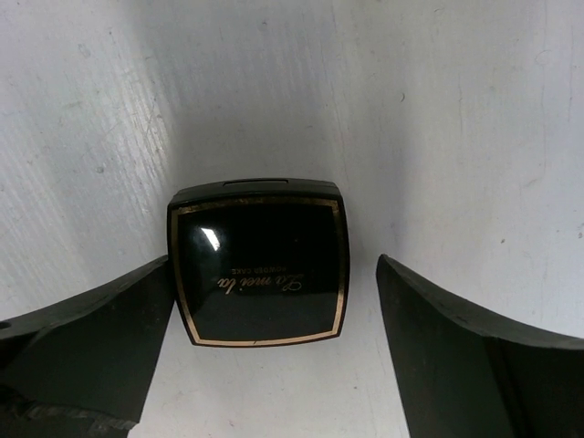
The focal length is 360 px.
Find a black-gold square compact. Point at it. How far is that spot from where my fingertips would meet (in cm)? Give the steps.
Where the fingertips would meet: at (277, 264), depth ≈ 14.9 cm
Black-gold square compact: at (258, 246), depth ≈ 12.8 cm
Ahead = object depth - fingertip depth = 12.8 - 14.9 = -2.1 cm
Right of the fingertips ≈ -0.6 cm
Down from the fingertips ≈ -0.9 cm
Distance = √(ahead² + right² + down²) = √((-2.1)² + (-0.6)² + (-0.9)²) = 2.4 cm
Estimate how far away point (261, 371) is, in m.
0.175
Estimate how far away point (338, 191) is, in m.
0.129
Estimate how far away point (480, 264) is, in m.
0.157
